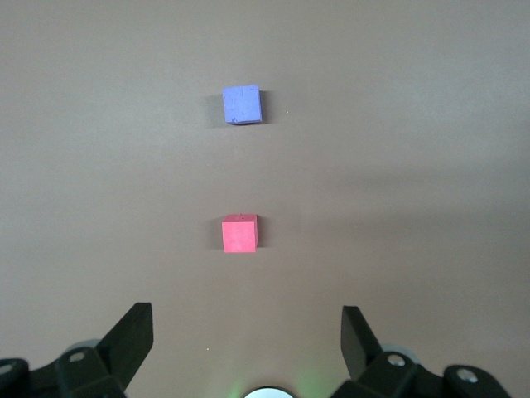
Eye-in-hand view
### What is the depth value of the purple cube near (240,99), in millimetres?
552 millimetres

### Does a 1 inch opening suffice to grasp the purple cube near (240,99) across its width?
no

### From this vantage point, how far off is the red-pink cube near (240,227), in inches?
23.5 inches

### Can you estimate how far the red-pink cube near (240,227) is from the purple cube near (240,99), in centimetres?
22.9 centimetres

